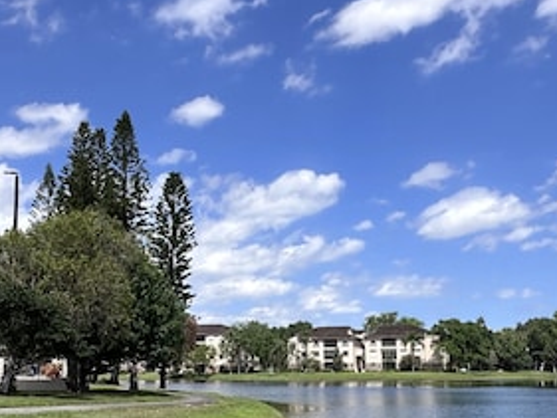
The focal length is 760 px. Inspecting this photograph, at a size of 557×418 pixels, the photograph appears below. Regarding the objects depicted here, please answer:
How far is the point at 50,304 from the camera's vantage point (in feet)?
94.9

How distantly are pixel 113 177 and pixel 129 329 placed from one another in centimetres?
1907

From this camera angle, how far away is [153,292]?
133ft

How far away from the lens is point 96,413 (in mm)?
22671

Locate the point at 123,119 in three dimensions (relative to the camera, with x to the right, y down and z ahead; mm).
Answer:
(-11224, -6343, 55288)

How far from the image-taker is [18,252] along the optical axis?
106 ft

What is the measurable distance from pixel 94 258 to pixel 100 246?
208 centimetres

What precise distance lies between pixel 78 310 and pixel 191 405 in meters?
6.31

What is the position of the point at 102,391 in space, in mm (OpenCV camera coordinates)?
(-9433, 9722, 39369)

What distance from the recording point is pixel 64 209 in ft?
169

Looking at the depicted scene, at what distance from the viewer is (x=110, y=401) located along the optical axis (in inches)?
1178

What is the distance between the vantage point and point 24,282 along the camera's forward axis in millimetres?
31587

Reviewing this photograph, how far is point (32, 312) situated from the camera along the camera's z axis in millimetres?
28430

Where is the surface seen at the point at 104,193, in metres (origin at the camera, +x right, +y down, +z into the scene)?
(-12.03, -1.05, 52.01)

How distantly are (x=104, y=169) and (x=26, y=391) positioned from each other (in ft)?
78.2

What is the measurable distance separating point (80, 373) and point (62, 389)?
4.80 ft

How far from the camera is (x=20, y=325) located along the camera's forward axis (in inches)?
1112
